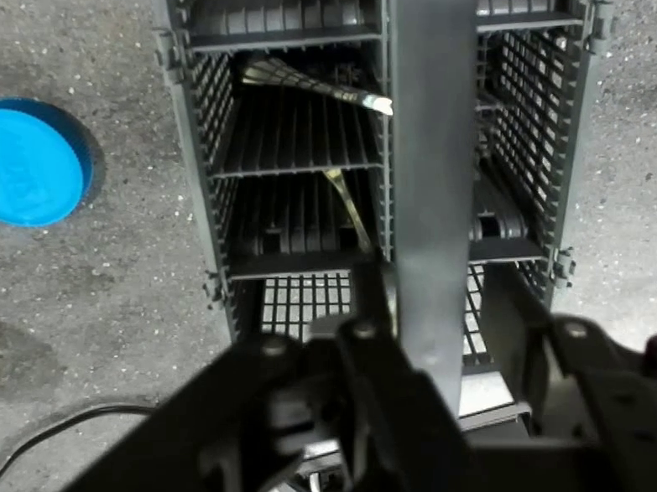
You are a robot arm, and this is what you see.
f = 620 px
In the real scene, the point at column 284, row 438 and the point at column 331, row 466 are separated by 41.1 cm, point to point.
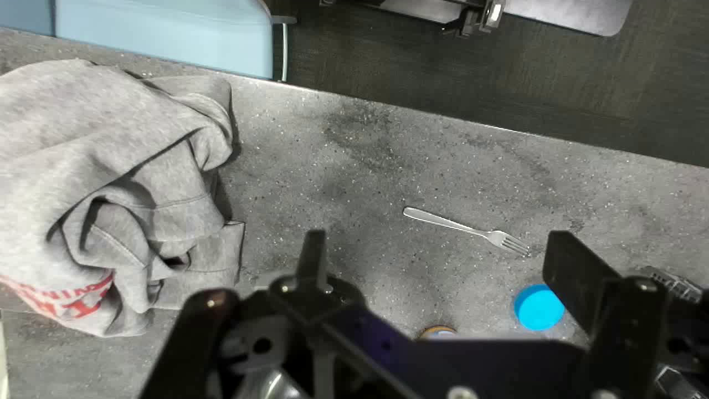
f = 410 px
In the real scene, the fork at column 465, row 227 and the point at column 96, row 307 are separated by 48.7 cm, point to point.
